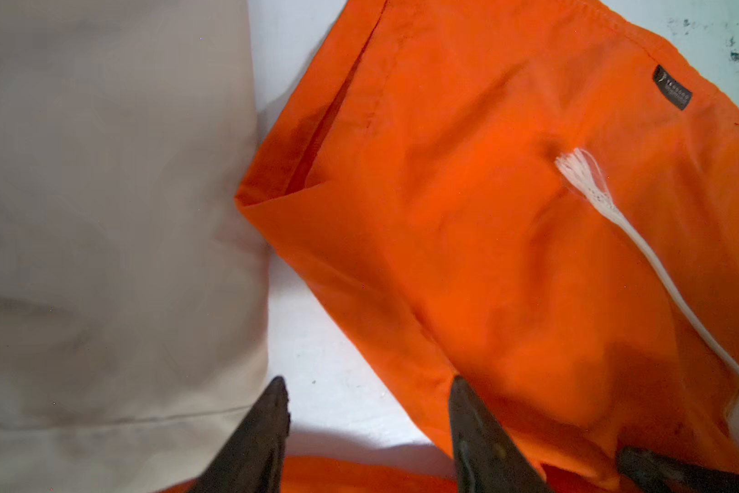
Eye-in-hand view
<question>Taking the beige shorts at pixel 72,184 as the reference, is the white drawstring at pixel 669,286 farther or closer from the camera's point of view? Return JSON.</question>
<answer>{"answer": "farther"}</answer>
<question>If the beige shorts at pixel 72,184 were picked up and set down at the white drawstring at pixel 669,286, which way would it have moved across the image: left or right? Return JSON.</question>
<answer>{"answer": "right"}</answer>
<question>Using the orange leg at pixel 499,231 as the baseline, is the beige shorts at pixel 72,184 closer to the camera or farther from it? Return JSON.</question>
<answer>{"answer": "closer"}</answer>
